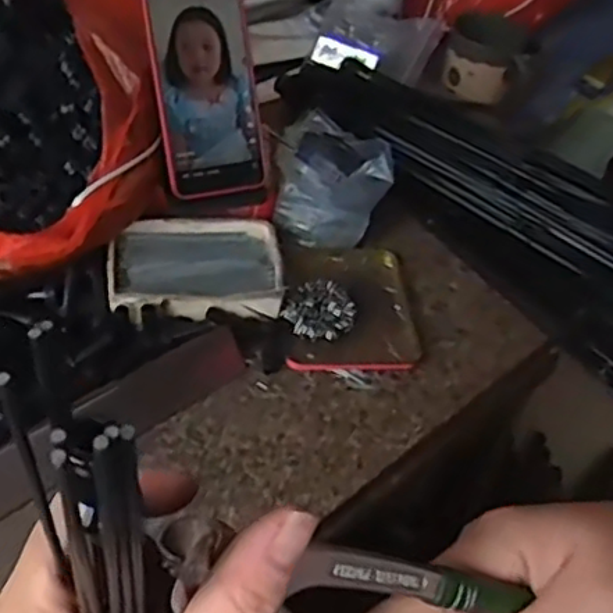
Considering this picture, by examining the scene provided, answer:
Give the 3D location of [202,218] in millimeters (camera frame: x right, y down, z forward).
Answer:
(-84, -71, 620)

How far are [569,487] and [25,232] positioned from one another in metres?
1.197

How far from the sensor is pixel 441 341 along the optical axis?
1.985ft

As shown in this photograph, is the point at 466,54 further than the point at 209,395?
Yes

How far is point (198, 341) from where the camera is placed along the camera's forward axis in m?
0.551

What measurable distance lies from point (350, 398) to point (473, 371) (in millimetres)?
97

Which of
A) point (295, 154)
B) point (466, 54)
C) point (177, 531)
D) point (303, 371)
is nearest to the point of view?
point (177, 531)

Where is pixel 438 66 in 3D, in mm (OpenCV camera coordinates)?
(150, -273, 874)

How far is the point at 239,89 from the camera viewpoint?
58.9cm

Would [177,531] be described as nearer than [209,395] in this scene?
Yes

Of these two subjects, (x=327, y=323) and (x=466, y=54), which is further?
(x=466, y=54)

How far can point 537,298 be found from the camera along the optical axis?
635 millimetres

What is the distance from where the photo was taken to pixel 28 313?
1.794ft

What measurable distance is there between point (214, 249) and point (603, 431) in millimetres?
1058

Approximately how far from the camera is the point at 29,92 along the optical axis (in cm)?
54.9

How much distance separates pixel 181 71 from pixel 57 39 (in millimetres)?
100

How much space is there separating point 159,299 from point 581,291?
0.328m

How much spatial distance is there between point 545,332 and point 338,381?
176mm

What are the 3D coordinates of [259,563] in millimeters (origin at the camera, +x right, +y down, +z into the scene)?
(-13, 68, 212)

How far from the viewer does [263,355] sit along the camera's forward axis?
0.570 meters

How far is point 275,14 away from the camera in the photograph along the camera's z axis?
0.896 meters

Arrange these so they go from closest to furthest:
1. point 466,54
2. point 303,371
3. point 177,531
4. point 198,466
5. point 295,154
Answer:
point 177,531 < point 198,466 < point 303,371 < point 295,154 < point 466,54

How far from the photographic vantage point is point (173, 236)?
0.613 m
